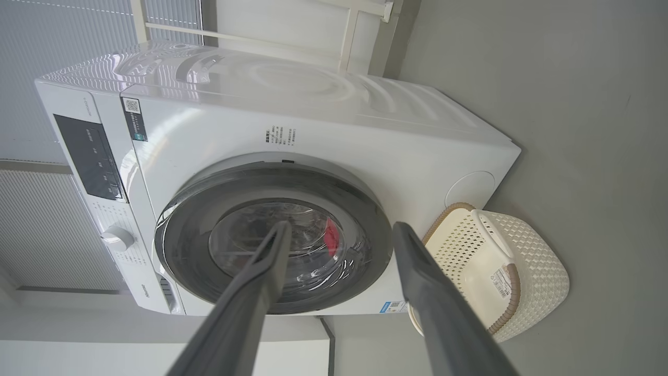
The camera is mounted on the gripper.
The spot at column 298, row 113 has a depth from the camera of 42.1 cm.
The spot at column 535, row 261 and the spot at column 549, row 104 are 30.6 cm apart.
Between the spot at column 549, row 104 and the spot at column 124, row 114, the more distant from the lens is the spot at column 549, row 104.
The z-distance from the camera to the spot at column 537, row 354 is 45.9 cm.
In the comparison between the spot at column 140, row 31 and the spot at column 535, row 261, the closer to the camera is the spot at column 535, row 261.
The distance from the camera to the spot at column 308, row 102 is 48.2 cm.
The segment joining the spot at column 537, row 354 and the spot at column 140, row 31 has a length of 176.5 cm.
The estimated distance from the spot at column 308, row 102 to the spot at column 298, row 113 is 7.5 cm.
